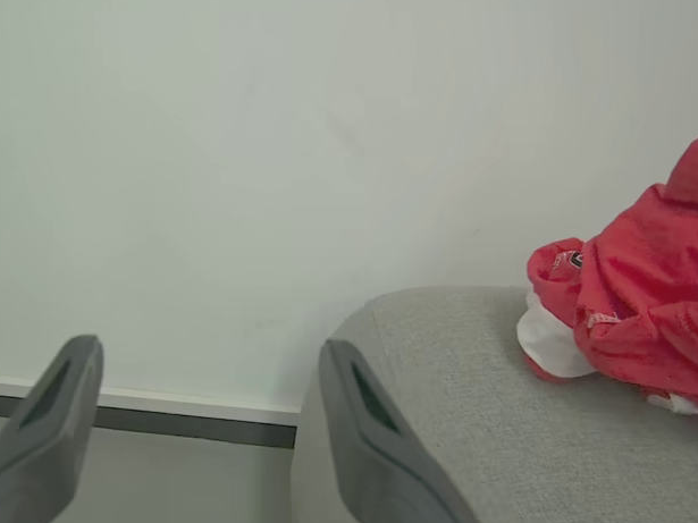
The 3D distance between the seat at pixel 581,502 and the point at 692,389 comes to 0.084 m.
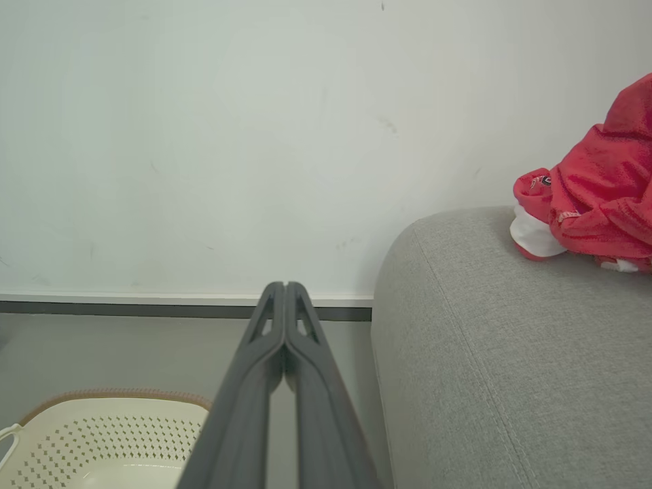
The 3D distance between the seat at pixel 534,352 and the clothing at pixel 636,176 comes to 0.165 m.
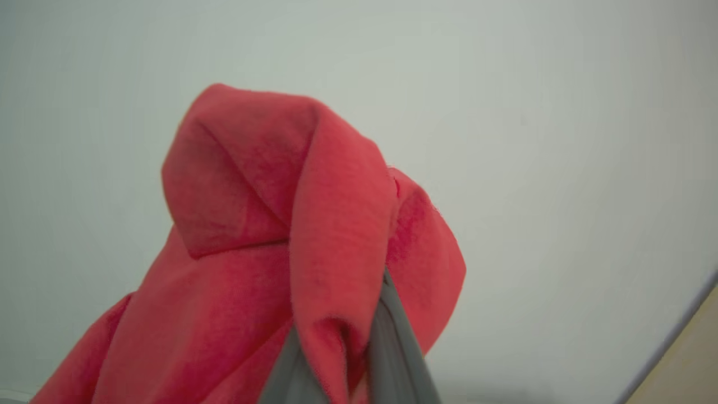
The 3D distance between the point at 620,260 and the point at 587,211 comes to 0.166 m.
